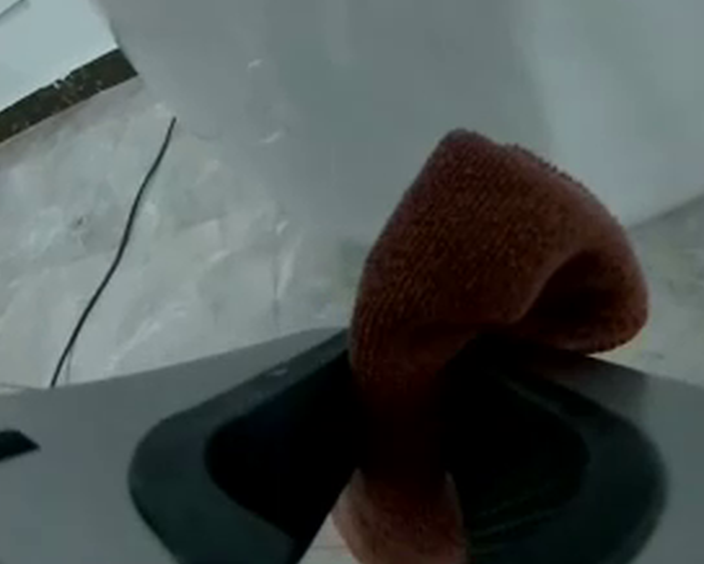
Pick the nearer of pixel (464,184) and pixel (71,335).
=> pixel (464,184)
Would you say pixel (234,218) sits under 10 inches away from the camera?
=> no
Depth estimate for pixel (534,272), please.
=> 3.1 inches
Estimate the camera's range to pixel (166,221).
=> 23.8 inches
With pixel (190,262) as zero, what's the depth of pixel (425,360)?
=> -17.8 inches
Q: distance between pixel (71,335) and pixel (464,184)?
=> 26.3 inches
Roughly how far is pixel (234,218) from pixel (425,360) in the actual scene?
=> 19.9 inches
